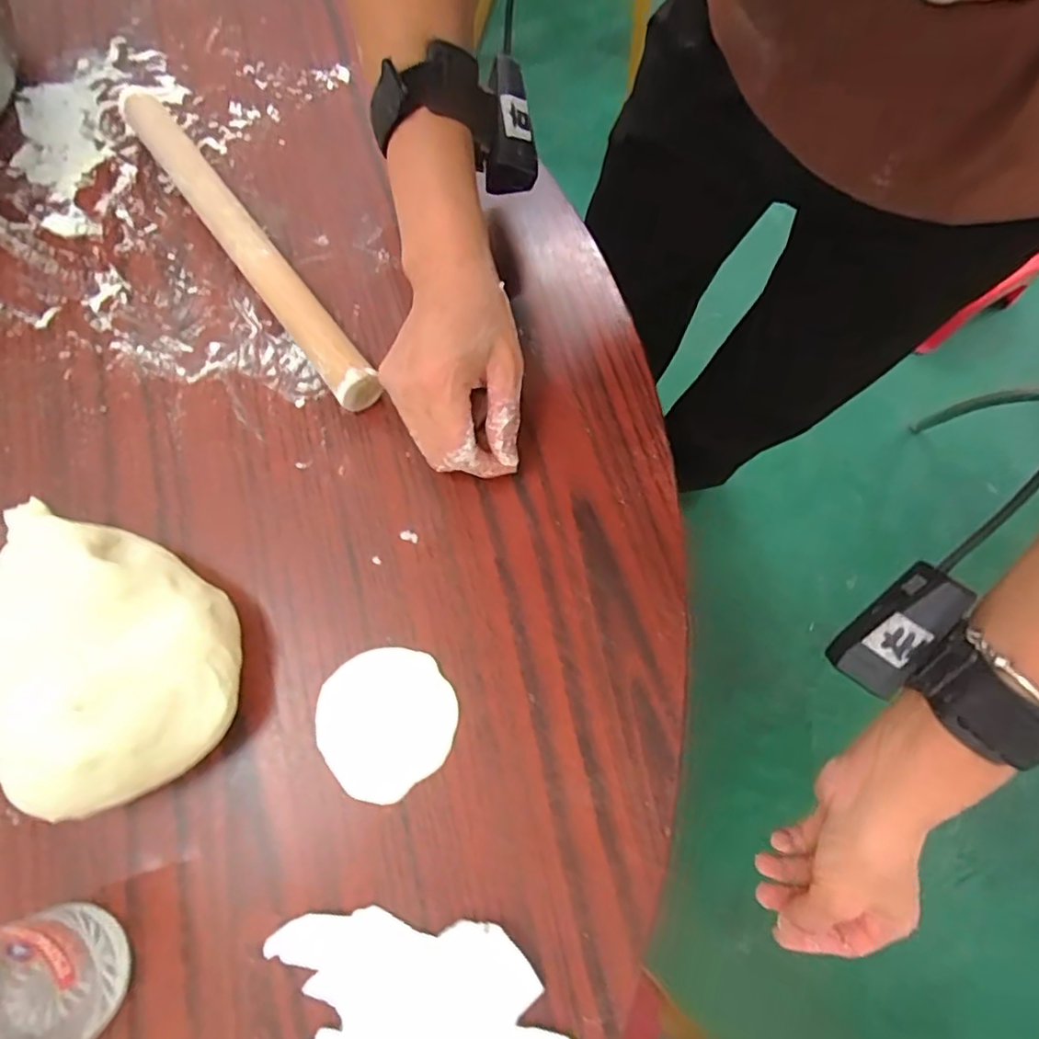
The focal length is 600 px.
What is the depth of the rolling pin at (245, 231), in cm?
39.5
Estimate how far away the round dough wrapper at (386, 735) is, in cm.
32.1
